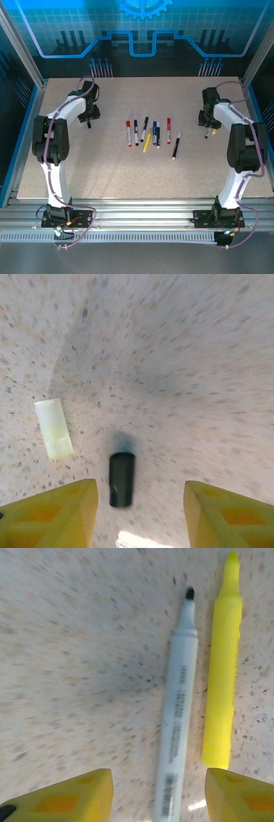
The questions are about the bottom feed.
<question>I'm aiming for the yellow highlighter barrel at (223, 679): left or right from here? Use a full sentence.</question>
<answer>In this image, the yellow highlighter barrel at (223, 679) sits on the gripper's right.</answer>
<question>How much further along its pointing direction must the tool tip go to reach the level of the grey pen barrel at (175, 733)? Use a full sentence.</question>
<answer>Only counting the approach direction, the grey pen barrel at (175, 733) is forward of the fingertip plane by 34mm.</answer>
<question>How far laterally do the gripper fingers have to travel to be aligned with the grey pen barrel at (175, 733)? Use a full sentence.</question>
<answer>Seen from the wrist camera, the grey pen barrel at (175, 733) is offset from the fingertips by 9mm to the right.</answer>
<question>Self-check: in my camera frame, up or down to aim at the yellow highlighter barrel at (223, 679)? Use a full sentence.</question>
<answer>From the wrist cam's viewpoint, getting the tool on the yellow highlighter barrel at (223, 679) means going up.</answer>
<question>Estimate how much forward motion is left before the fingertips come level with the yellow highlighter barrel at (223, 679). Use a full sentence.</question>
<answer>Ignoring sideways offset, the yellow highlighter barrel at (223, 679) is ahead of the fingertips along the gripper's pointing direction by 43mm.</answer>
